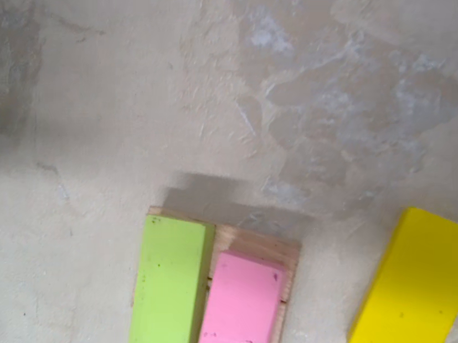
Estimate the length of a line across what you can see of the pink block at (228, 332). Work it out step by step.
Actual span: about 2.9 cm
Endpoints: (201, 326), (268, 341)
Span in the image = sqrt((268 - 201)^2 + (341 - 326)^2) = 69 px
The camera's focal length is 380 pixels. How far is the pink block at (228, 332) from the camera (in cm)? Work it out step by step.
Depth = focal length * actual span / span in the image = 380 * 2.9 / 69 = 16.0 cm
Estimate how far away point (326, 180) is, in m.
0.173
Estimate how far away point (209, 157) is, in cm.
19.3
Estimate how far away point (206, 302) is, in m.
0.172
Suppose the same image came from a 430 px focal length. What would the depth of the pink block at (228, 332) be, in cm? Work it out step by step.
Depth = focal length * actual span / span in the image = 430 * 2.9 / 69 = 18.1 cm
